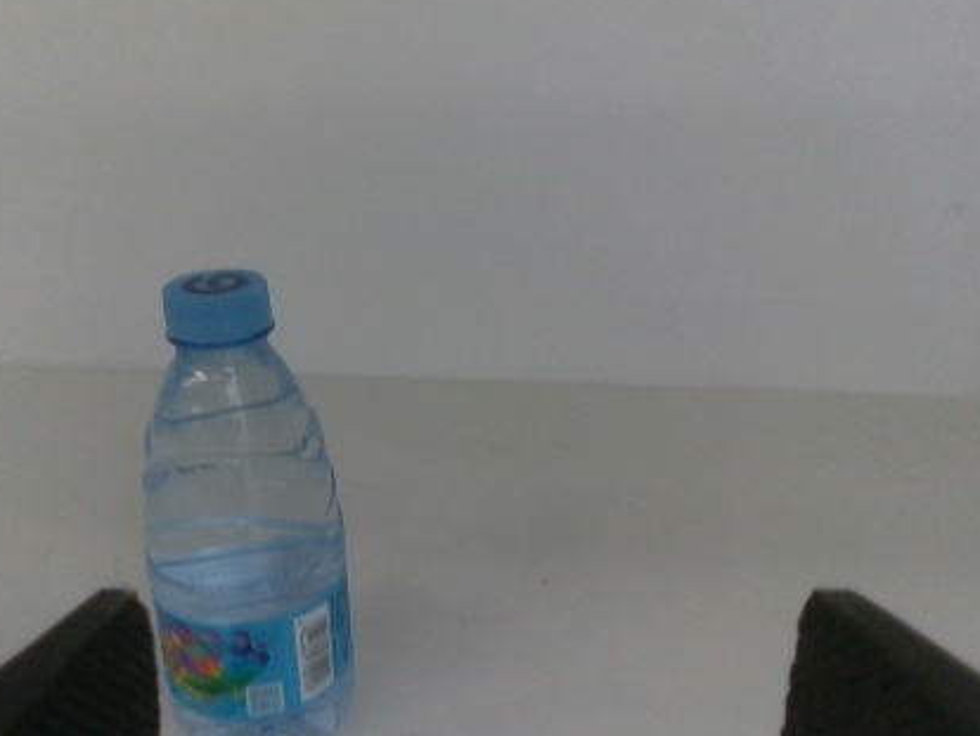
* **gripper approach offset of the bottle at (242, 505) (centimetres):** 19
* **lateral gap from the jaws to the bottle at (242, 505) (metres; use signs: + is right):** -0.06
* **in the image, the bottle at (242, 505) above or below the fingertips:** above
